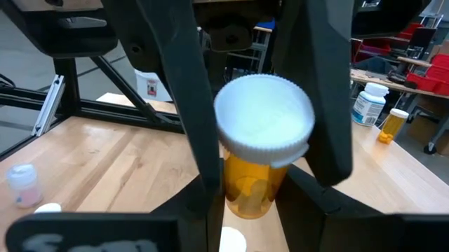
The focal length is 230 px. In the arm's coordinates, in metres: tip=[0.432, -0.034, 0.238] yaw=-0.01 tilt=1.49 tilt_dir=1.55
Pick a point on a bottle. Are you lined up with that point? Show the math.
Bottle: pixel (370, 101)
Going straight down, the gripper lands at: (247, 165)
Error right in the picture ≈ 0.290 m
Error up in the picture ≈ 0.339 m
Picture right, in the arm's axes = (cos(yaw), sin(yaw)) = (cos(-0.01), sin(-0.01)) = (1.000, -0.010)
Picture up, in the arm's axes = (-sin(yaw), cos(yaw)) = (0.010, 1.000)
Move = error right · picture right + error up · picture up = 0.290 · (1.000, -0.010) + 0.339 · (0.010, 1.000) = (0.293, 0.336) m
New position = tip + move = (0.432, -0.034) + (0.293, 0.336) = (0.725, 0.302) m
Distance to move = √(0.293² + 0.336²) = 0.446 m
Lined up (within 0.02 m)? 0.446 ≥ 0.02, so no
